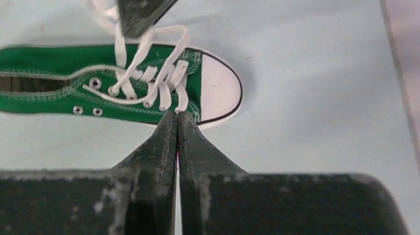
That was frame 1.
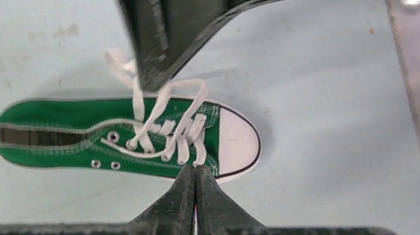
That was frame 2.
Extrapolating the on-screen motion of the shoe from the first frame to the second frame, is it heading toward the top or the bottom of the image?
The bottom
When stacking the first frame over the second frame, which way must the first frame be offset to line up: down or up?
Down
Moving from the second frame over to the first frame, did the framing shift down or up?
Down
